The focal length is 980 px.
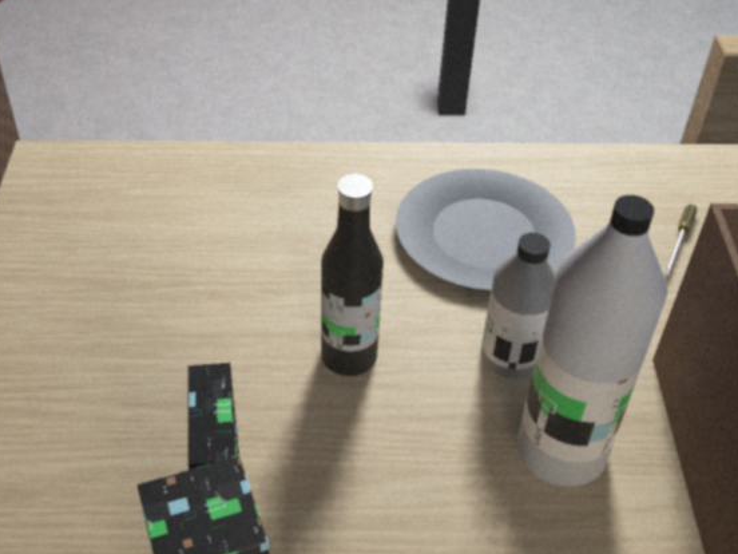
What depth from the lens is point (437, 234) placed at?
116.2 centimetres

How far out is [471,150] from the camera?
1285 mm

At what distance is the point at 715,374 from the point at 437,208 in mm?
429

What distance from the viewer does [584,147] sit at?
1.30 meters

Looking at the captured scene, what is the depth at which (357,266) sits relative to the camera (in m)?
0.91

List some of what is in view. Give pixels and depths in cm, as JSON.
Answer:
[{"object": "screwdriver", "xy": [682, 230], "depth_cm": 117.4}, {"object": "bottle", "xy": [519, 308], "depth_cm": 94.5}, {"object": "plate", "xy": [479, 222], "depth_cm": 118.0}]

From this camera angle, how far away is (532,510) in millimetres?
909

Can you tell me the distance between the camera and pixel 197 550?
65.0cm

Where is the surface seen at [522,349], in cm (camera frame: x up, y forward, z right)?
(-7.3, 98.6, 15.4)

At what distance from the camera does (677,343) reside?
0.97 meters

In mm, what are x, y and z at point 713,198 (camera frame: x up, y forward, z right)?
(98, 1234, 433)

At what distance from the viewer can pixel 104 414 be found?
967 mm
